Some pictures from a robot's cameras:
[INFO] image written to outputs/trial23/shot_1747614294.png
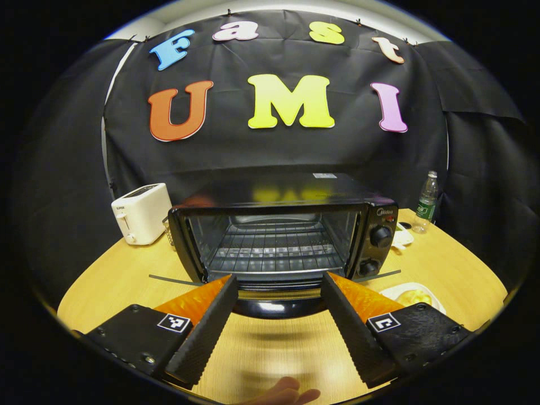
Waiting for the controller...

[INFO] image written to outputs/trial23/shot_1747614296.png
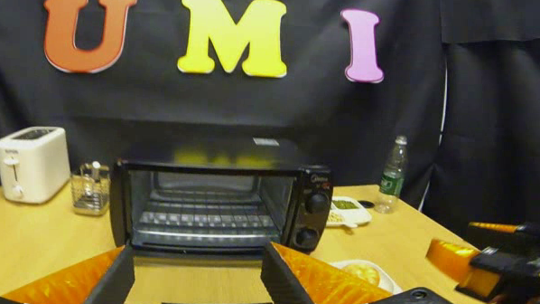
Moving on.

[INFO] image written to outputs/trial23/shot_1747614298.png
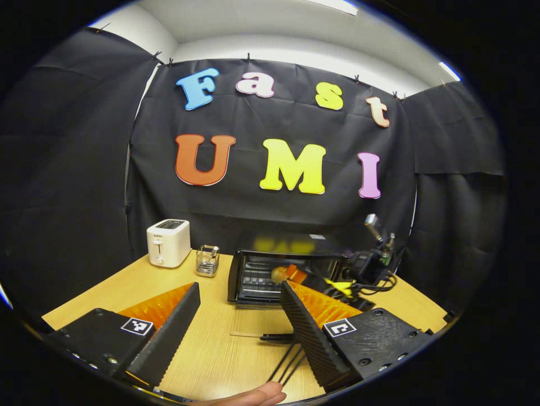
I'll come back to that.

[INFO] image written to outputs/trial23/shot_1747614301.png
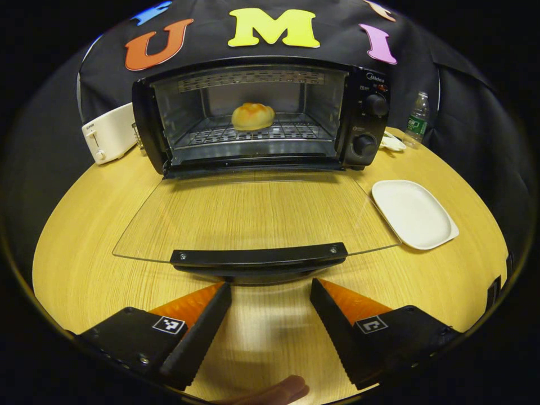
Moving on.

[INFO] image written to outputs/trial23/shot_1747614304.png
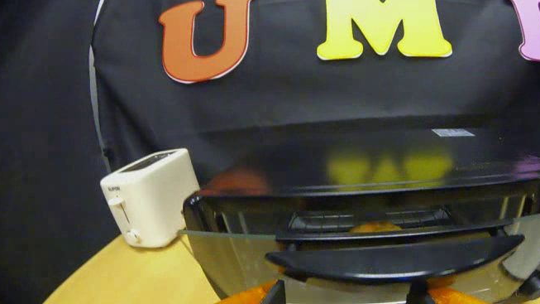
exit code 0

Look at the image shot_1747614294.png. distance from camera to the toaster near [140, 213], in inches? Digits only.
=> 15.5
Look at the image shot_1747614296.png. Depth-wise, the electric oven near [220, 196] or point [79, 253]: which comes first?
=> point [79, 253]
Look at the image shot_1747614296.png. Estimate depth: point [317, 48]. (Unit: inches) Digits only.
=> 33.6
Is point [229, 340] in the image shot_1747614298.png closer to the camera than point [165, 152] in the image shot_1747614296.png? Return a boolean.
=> true
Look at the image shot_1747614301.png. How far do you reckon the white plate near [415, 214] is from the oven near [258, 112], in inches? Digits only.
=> 11.0
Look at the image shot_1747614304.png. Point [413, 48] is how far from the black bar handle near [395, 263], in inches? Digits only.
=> 22.7
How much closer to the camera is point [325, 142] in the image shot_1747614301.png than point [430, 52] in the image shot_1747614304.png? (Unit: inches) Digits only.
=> 9.5
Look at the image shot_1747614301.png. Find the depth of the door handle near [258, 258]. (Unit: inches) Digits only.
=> 4.8
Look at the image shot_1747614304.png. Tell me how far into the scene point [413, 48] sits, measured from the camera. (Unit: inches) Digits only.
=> 19.5
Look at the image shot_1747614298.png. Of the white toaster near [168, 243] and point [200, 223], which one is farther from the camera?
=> point [200, 223]
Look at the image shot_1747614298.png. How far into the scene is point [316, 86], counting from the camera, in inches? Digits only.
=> 33.9
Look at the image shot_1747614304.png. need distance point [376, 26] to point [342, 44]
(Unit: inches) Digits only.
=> 3.8
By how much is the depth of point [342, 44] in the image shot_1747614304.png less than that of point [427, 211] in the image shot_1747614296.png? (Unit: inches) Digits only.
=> 19.3
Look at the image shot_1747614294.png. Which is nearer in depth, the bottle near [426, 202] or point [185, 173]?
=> bottle near [426, 202]
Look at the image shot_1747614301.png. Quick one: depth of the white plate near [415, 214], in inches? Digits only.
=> 7.4
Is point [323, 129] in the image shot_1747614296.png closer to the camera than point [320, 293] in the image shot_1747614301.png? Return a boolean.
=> false
